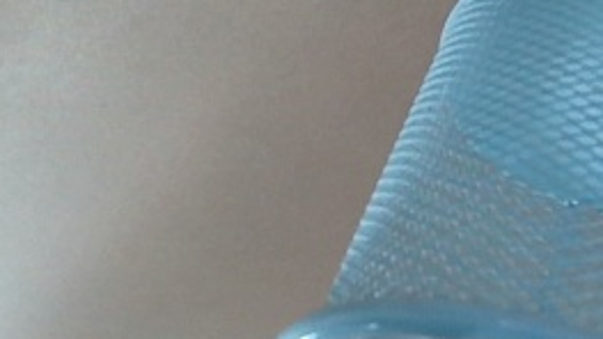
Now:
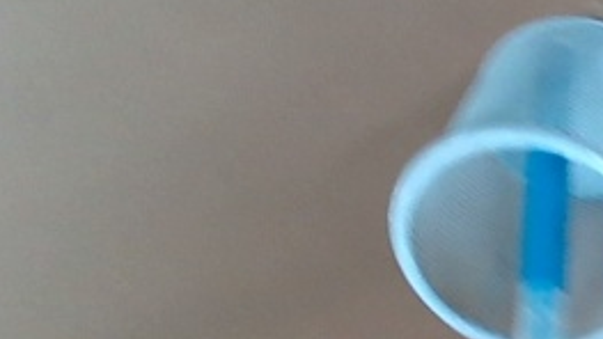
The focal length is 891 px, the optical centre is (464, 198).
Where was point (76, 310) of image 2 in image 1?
out of view
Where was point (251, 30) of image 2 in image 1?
[115, 62]
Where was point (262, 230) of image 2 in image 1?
[250, 283]
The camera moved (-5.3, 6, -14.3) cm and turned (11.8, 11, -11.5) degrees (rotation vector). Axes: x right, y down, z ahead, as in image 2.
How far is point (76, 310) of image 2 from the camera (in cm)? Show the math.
Match in image 1: out of view, so can't triangulate
Depth by eye ≈ 52.7 cm
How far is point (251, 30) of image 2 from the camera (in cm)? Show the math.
Match in image 1: (115, 62)
Lens distortion: small
Without the rotation = (115, 62) rotated by (-11.8, -11, 11.5) degrees = (-72, 152)
Shift in x = -72 - 251 = -323 px
Pixels from centre = -72 - 464 = -536 px
Depth = (focal length × move right - pixels from centre × move ahead) / shift = (891 × (-5.3) - (-536) × (-14.3)) / (-323) = (-4722.3 - 7664.8) / (-323) = -12387.1 / (-323) = 38.4 cm
